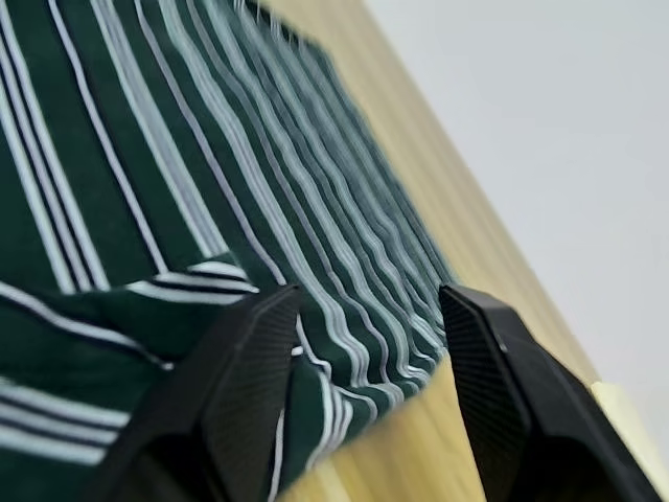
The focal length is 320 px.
From the viewpoint of this photo, point <398, 265> is 10 inches away.
Between point <224, 375> and point <517, 229>, the one closer to the camera is point <224, 375>.
Comparing point <486, 348> and point <481, 158>, the smaller distance from the camera belongs to point <486, 348>.
Taking depth into account, point <224, 375> and point <633, 141> are 25 inches apart.
From the look of it, point <488, 181> is 23 inches from the camera.
The estimated depth of point <633, 141> from the camera is 18 inches.
